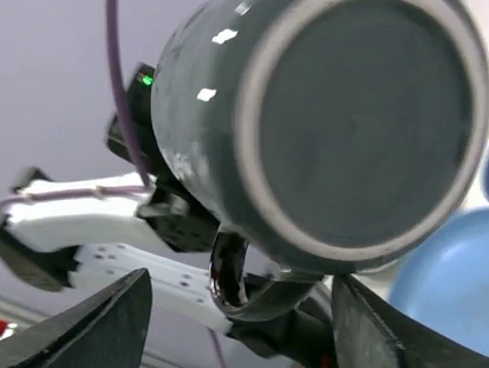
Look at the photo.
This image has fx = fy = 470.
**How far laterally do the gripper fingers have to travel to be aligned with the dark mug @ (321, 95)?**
right by 20 millimeters

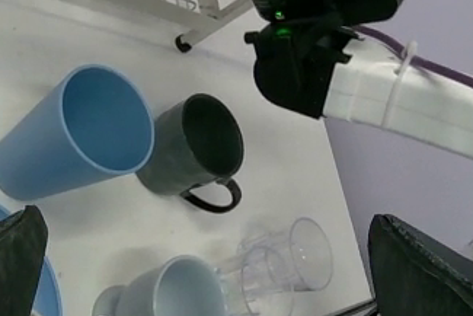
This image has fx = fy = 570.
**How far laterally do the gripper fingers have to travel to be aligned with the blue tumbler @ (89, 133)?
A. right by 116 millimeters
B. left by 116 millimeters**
B

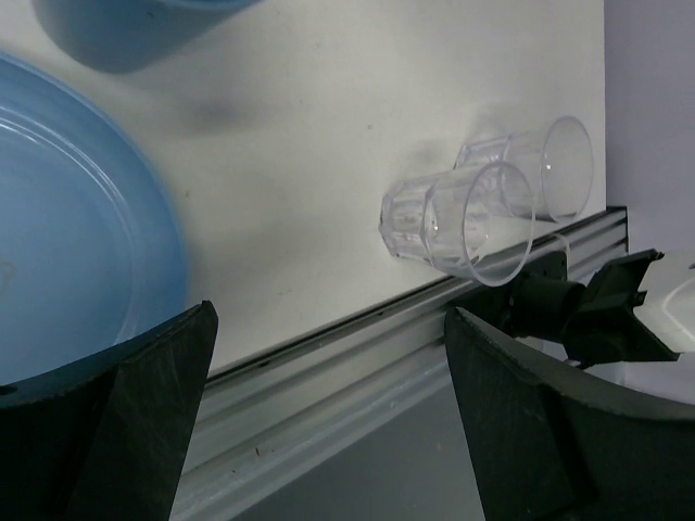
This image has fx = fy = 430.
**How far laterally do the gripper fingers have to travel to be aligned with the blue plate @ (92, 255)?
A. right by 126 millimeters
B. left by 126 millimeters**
B

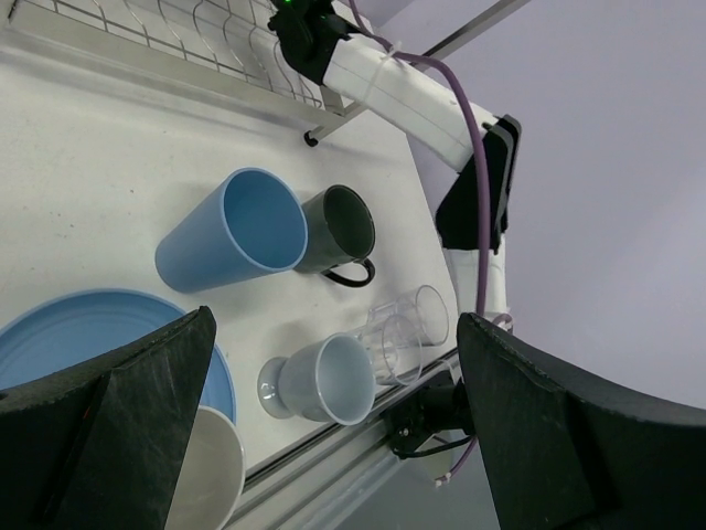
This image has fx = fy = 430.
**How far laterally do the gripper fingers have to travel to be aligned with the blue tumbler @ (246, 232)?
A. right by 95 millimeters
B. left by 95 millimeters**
B

